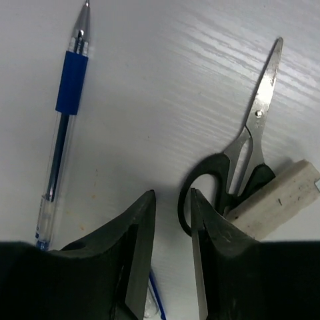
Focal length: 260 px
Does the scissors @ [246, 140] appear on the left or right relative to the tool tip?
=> Right
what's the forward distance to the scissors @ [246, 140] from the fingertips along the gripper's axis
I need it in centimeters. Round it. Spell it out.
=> Two centimetres
